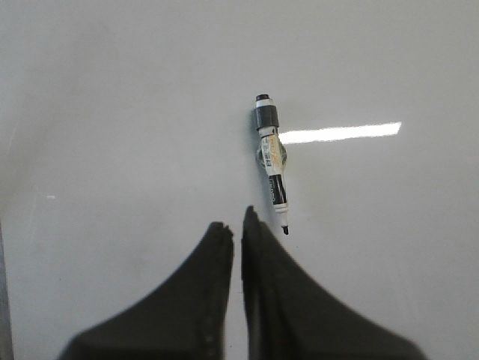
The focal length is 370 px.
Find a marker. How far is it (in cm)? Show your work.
Position in the image: (265, 109)
Edges: (262, 94), (284, 233)
Size in pixels = √((284 - 262)² + (233 - 94)²) = 141 px
Actual size ≈ 13.7 cm
Depth = focal length · actual size / size in pixels = 370 · 13.7 / 141 = 36.0 cm
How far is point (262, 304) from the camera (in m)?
0.079
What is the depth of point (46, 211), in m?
0.391
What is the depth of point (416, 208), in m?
0.378
